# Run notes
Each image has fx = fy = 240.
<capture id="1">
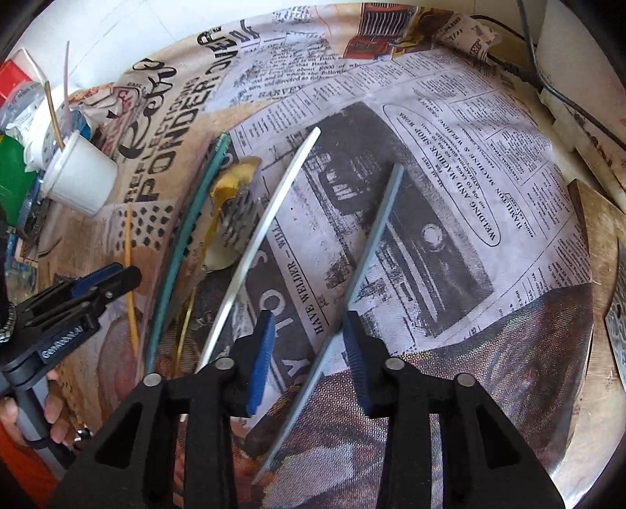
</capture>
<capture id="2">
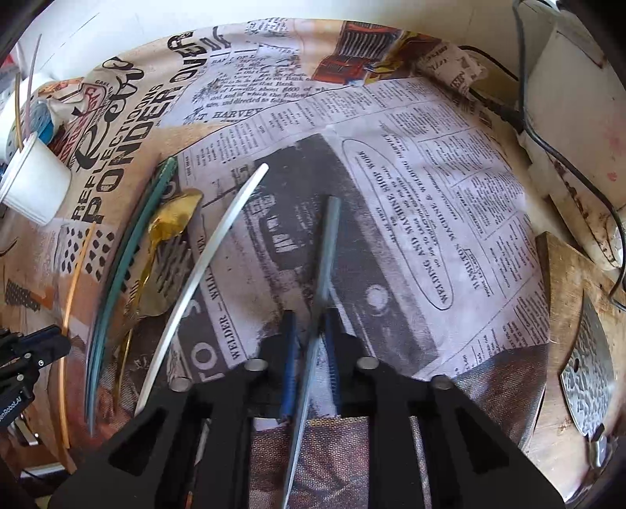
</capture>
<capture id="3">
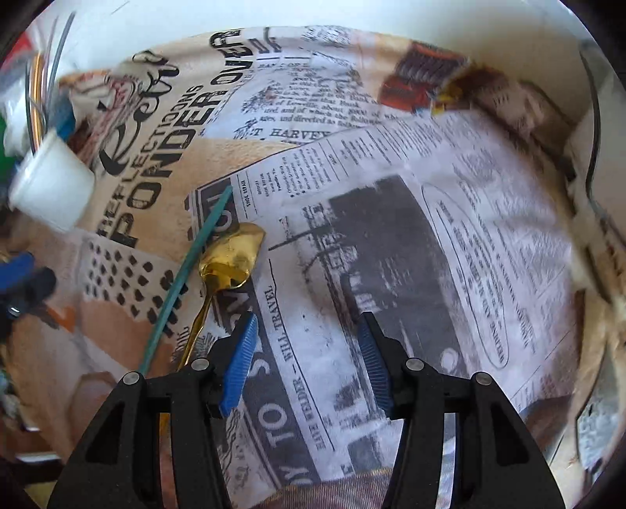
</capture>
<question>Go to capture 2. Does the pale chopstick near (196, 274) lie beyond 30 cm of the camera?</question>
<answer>no</answer>
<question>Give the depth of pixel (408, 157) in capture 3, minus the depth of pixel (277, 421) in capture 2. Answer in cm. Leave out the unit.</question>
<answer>4.7</answer>
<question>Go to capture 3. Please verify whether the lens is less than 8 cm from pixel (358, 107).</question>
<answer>no</answer>
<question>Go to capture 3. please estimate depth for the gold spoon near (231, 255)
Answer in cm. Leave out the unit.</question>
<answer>13.9</answer>
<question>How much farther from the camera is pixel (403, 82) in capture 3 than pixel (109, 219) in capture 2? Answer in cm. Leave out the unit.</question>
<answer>4.0</answer>
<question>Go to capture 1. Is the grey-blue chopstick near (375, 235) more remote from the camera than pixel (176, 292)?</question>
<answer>no</answer>
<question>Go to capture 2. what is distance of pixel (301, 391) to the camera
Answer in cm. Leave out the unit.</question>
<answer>11.3</answer>
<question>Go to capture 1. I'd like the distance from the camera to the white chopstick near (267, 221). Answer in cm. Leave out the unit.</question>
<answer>14.9</answer>
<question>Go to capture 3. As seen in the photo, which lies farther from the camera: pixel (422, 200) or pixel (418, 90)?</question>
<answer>pixel (418, 90)</answer>
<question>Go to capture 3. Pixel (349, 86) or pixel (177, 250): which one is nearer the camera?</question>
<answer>pixel (177, 250)</answer>
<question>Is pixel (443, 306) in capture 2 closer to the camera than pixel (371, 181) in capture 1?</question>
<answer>yes</answer>
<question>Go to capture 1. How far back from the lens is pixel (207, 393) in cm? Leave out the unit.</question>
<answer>6.2</answer>
